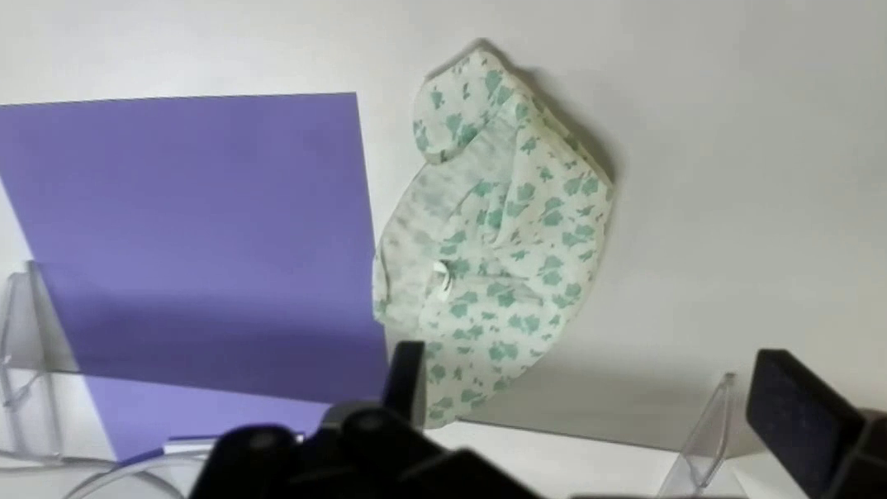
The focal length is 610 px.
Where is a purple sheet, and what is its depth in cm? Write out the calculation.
Location: (194, 236)
Edges: (45, 284), (373, 245)
Apparent span = √((373 - 45)² + (284 - 245)²) = 330 px
Actual span ≈ 25.7 cm
Depth = focal length × actual span / apparent span = 610 × 25.7 / 330 = 47.5 cm
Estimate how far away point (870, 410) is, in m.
0.63
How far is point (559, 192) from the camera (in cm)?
43.4
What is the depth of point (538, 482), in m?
0.63
